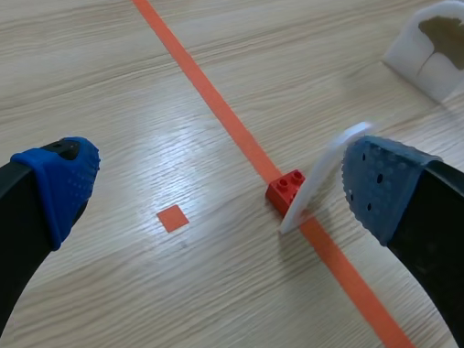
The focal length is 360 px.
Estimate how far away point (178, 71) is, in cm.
40.7
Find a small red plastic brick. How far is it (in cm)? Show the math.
Position in the image: (282, 190)
Opposite edges: (274, 205), (293, 170)
Size in pixels = √((293 - 274)² + (205 - 170)²) = 40 px
Actual size ≈ 3.5 cm
Distance = focal length × actual size / size in pixels = 360 × 3.5 / 40 = 31.5 cm
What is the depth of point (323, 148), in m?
0.360
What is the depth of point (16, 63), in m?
0.388
